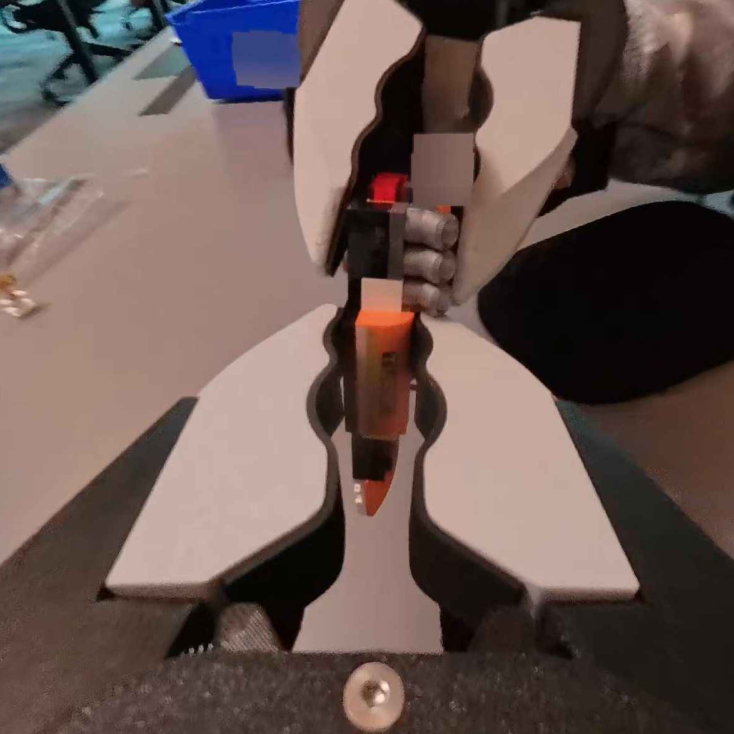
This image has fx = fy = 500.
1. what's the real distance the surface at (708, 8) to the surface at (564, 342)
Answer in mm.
180
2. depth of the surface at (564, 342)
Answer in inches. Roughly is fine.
11
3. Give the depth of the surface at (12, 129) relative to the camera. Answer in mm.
2830
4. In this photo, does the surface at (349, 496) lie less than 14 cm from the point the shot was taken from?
Nope.
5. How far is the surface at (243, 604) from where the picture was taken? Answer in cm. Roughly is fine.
7
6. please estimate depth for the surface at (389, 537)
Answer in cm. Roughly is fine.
23
